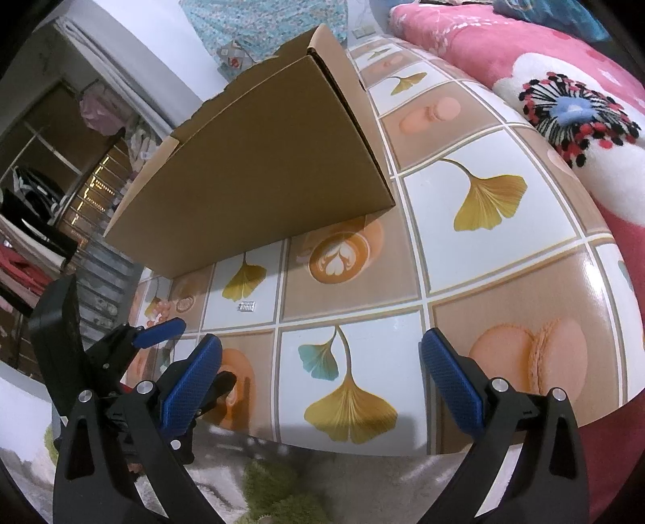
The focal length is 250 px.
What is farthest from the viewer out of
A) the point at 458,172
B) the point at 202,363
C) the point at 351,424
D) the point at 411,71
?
the point at 411,71

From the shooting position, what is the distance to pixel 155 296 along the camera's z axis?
30.1cm

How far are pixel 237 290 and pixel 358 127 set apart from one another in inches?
6.29

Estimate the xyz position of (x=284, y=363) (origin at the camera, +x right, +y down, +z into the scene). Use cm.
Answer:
(-2.2, 6.2, 14.8)

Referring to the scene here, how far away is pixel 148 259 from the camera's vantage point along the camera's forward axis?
0.23 m

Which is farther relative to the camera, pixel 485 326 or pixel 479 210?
pixel 479 210

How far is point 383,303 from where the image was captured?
13.3 cm

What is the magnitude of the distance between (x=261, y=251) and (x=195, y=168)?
0.322ft

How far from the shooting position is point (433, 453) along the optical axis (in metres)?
0.08

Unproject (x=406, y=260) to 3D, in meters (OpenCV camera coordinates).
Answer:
(0.050, -0.004, 0.136)

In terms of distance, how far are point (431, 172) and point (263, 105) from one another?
0.376 feet

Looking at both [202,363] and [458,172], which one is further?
[458,172]

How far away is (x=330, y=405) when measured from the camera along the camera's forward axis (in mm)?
121

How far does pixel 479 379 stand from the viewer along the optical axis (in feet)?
0.22

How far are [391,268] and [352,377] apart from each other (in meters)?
0.07

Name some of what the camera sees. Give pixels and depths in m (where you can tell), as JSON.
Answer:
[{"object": "box", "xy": [262, 173], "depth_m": 0.135}, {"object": "pink flowered quilt", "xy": [564, 81]}, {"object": "beads", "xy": [159, 310], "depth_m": 0.273}, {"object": "charm", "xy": [246, 307], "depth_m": 0.189}]

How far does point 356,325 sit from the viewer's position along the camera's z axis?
0.445 feet

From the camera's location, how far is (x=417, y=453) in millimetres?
85
